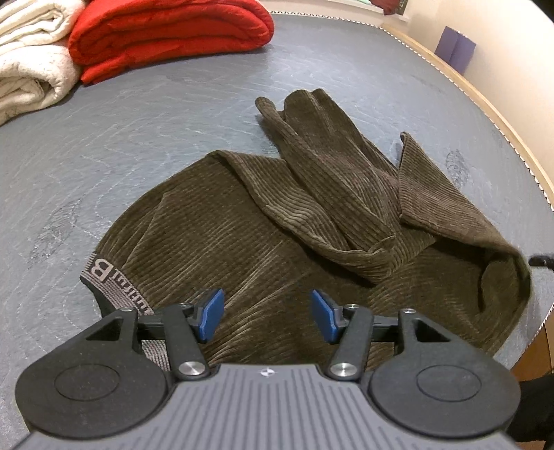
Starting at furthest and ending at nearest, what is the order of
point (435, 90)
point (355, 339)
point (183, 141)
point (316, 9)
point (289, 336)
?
point (316, 9) > point (435, 90) > point (183, 141) > point (289, 336) > point (355, 339)

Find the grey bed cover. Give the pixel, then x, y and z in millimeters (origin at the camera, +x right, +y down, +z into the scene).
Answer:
(138, 138), at (-246, -166, 412)

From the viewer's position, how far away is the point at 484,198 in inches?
17.82

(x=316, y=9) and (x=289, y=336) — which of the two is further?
(x=316, y=9)

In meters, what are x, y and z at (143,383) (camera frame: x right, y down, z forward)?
(-0.032, 0.038, 0.050)

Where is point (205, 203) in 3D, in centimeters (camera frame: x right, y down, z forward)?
(-9.3, -3.6, 34.8)

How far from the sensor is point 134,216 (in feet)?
1.053

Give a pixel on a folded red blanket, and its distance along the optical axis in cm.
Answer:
(166,35), 50.2 cm

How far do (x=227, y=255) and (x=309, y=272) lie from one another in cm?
10.0

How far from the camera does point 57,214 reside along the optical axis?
1.032 ft

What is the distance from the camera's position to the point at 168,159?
1.286 feet

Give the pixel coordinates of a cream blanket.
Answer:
(27, 62)

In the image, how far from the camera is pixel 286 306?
283mm

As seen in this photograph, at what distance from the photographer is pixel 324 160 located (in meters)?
0.392

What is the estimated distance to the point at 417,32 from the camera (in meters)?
1.105

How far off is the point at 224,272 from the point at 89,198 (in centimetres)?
25.7

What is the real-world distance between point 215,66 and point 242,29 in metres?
0.137

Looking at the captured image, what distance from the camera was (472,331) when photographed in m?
0.277

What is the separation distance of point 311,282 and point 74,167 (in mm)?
449

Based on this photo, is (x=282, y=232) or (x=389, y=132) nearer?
(x=282, y=232)
